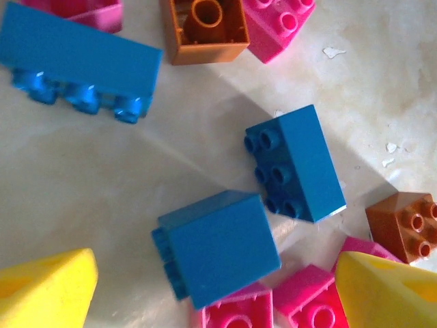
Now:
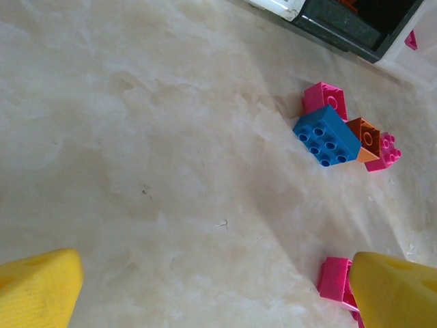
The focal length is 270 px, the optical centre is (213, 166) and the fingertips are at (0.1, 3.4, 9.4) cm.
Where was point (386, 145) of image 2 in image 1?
[265, 2]
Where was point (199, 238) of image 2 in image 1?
out of view
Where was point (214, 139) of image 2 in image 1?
out of view
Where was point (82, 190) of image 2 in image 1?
out of view
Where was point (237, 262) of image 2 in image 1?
out of view
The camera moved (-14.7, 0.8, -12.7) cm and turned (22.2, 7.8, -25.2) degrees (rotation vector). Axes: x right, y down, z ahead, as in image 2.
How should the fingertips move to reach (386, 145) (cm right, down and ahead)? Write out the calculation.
Same point in image 1: (265, 2)
Lens distortion: small
Corrected for the turn = (265, 2) rotated by (-22.2, -7.8, 25.2) degrees = (259, 146)
Parallax in x = 259 - 386 = -127 px
Pixels from centre = 259 - 213 = 46 px
Depth = (focal length * move right - pixels from centre * move ahead) / parallax = (270 * (-14.7) - 46 * (-12.7)) / (-127) = (-3969 - (-584.2)) / (-127) = -3384.8 / (-127) = 26.7 cm
Right of the camera ~ 17.3 cm
Down from the camera ~ -2.0 cm
Offset = (right, down, depth) - fingertips = (17.3, -2.0, 26.7) - (0.1, 3.4, 9.4) = (17.2, -5.4, 17.3) cm
Would closing now pinch that exact spot? no
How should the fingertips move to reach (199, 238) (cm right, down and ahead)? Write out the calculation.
Same point in image 1: out of view, so can't triangulate
Depth by eye ~ 17.0 cm
Right of the camera = (x - centre x) * depth / focal length = (199 - 213) * 17.0 / 270 = -0.9 cm
Down from the camera = (y - centre y) * depth / focal length = (238 - 166) * 17.0 / 270 = 4.5 cm
Offset = (right, down, depth) - fingertips = (-0.9, 4.5, 17.0) - (0.1, 3.4, 9.4) = (-1.0, 1.1, 7.6) cm
Would closing now pinch that exact spot? no
